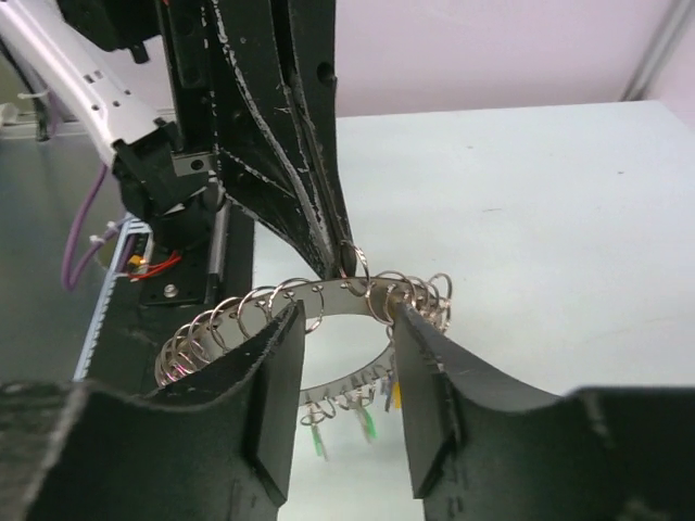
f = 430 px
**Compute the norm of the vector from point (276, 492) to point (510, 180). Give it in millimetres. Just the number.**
589

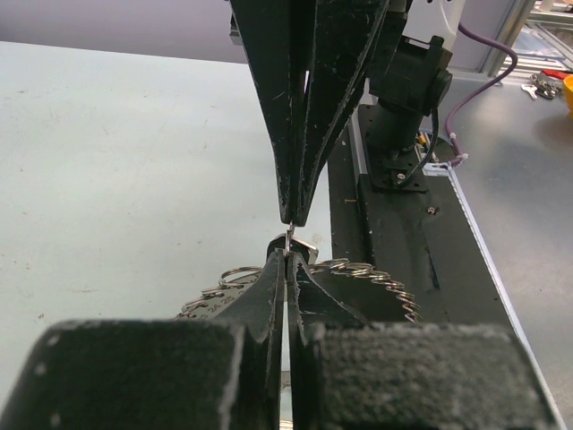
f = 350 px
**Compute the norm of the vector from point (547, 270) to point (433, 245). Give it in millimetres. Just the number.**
121

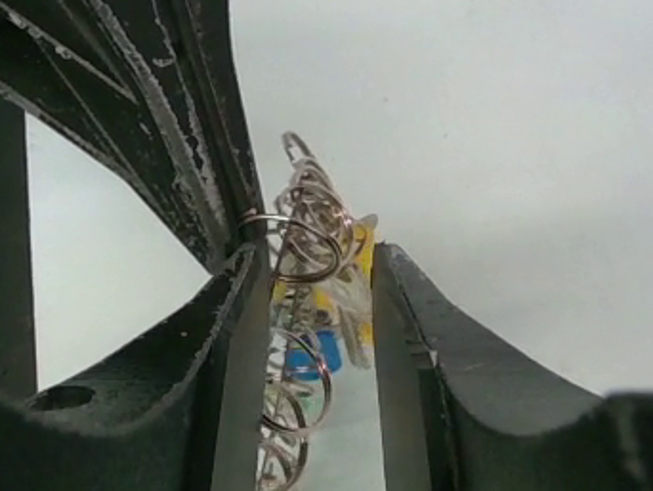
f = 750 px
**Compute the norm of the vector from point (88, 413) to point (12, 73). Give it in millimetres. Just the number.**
109

